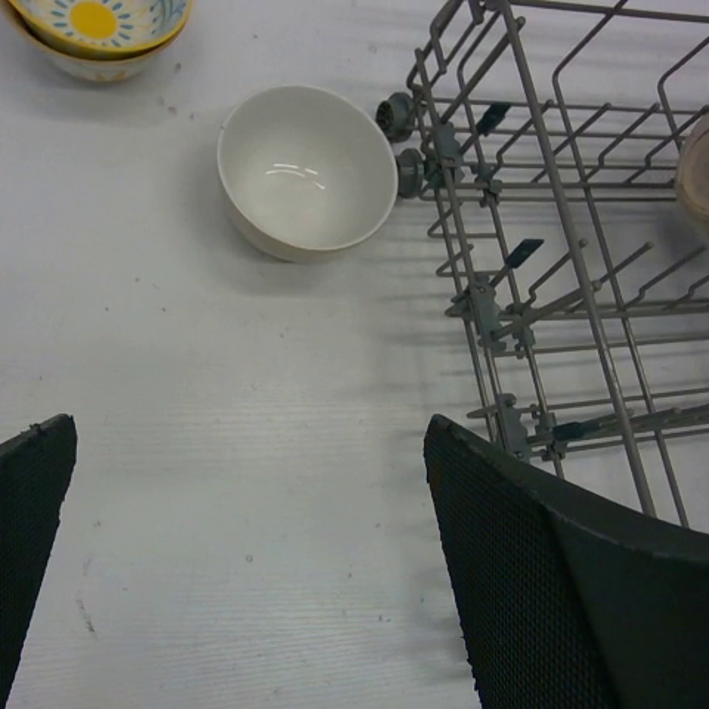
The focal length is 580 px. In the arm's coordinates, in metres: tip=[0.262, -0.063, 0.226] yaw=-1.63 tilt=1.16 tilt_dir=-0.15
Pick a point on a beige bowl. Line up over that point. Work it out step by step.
Beige bowl: pixel (706, 176)
Where the gripper would land: (180, 504)
Error right in the image ≈ 0.319 m
Error up in the image ≈ 0.204 m
Image right, in the arm's axes = (cos(yaw), sin(yaw)) = (cos(-1.63), sin(-1.63)) = (-0.059, -0.998)
Image up, in the arm's axes = (-sin(yaw), cos(yaw)) = (0.998, -0.059)
Move = error right · image right + error up · image up = 0.319 · (-0.059, -0.998) + 0.204 · (0.998, -0.059) = (0.185, -0.330) m
Goal = tip + move = (0.262, -0.063) + (0.185, -0.330) = (0.447, -0.393) m
Distance to move = √(0.185² + (-0.330)²) = 0.378 m
Lined up to begin with (within 0.02 m)? 0.378 ≥ 0.02, so no
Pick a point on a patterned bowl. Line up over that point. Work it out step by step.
Patterned bowl: pixel (86, 70)
Where the gripper would land: (180, 504)
Error right in the image ≈ -0.077 m
Error up in the image ≈ 0.262 m
Image right, in the arm's axes = (cos(yaw), sin(yaw)) = (cos(-1.63), sin(-1.63)) = (-0.059, -0.998)
Image up, in the arm's axes = (-sin(yaw), cos(yaw)) = (0.998, -0.059)
Move = error right · image right + error up · image up = -0.077 · (-0.059, -0.998) + 0.262 · (0.998, -0.059) = (0.266, 0.061) m
Goal = tip + move = (0.262, -0.063) + (0.266, 0.061) = (0.528, -0.002) m
Distance to move = √(0.266² + 0.061²) = 0.273 m
Lined up to begin with (within 0.02 m)? 0.273 ≥ 0.02, so no
